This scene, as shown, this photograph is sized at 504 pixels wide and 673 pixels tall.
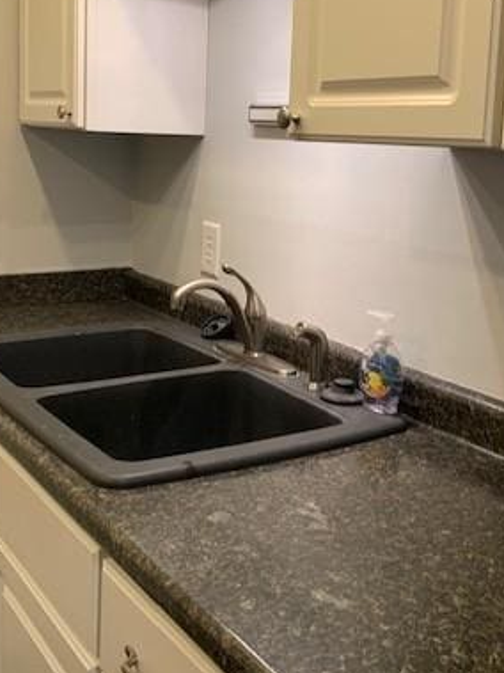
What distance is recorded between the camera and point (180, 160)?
89.3 inches

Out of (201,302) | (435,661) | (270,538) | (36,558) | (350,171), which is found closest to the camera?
(435,661)

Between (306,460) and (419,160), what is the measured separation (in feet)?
1.90

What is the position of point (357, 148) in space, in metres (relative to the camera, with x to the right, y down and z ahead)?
(0.21, -0.37, 1.63)

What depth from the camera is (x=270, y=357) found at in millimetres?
1857

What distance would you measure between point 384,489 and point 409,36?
639 mm

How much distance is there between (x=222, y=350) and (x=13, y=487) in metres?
0.64

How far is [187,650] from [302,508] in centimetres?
28

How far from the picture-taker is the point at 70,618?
1248 mm

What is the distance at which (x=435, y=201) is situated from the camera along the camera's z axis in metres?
1.47

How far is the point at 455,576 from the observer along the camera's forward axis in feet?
3.36

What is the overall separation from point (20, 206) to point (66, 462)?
1.26 metres

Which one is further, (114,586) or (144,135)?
(144,135)

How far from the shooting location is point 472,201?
4.59 feet

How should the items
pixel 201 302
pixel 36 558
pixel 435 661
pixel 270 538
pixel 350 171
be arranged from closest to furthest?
1. pixel 435 661
2. pixel 270 538
3. pixel 36 558
4. pixel 350 171
5. pixel 201 302

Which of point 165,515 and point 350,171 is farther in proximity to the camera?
point 350,171

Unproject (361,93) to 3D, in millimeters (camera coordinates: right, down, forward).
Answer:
(151, -336, 1133)

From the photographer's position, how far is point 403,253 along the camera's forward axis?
61.3 inches

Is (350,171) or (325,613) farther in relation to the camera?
(350,171)

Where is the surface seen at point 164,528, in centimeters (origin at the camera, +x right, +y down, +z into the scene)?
(-11, 24, 108)

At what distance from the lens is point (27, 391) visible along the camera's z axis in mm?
1551

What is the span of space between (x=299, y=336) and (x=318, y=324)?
4.2 inches

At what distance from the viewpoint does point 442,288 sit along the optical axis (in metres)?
1.48
